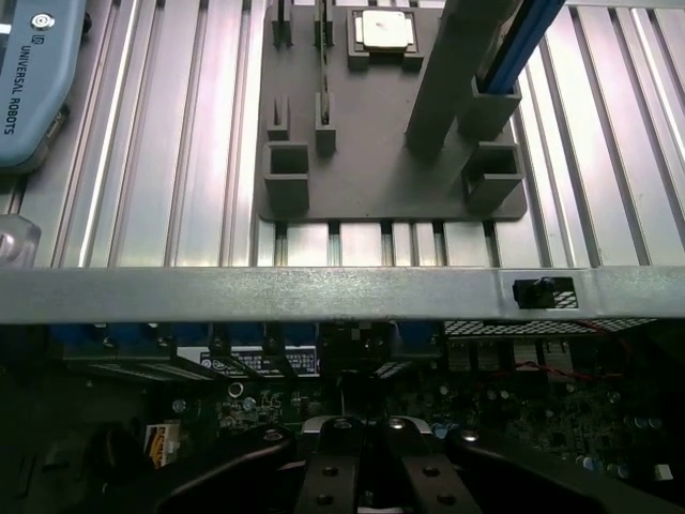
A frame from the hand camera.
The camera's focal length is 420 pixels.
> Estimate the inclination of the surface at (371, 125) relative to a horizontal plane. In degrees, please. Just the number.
1
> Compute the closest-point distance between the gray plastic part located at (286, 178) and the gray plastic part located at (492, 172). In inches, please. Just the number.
4.5
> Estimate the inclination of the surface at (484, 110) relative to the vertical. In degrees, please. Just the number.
4
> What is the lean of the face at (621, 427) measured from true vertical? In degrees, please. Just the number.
87
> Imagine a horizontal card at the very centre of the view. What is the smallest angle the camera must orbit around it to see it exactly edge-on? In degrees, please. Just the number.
69
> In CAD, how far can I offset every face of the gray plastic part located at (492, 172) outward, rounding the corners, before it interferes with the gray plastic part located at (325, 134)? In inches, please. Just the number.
3.9
